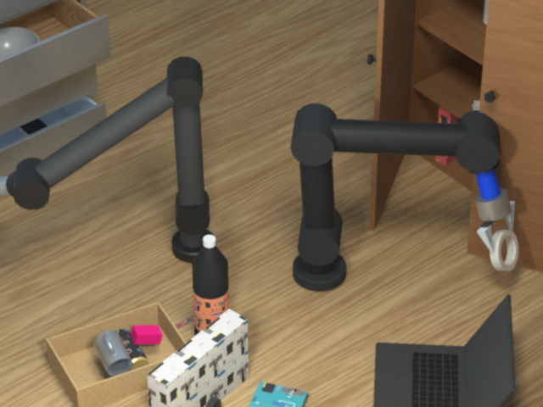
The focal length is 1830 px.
Query: I'm curious how wide the mug at (113, 353) is. Answer in m.
Result: 0.06 meters
Query: I'm curious how wide the bottle at (209, 284) is. Answer in m.
Result: 0.08 meters
Query: What is the distance between the block at (146, 334) and the bottle at (209, 284), measured point to point? Answer in m.
Result: 0.20 meters
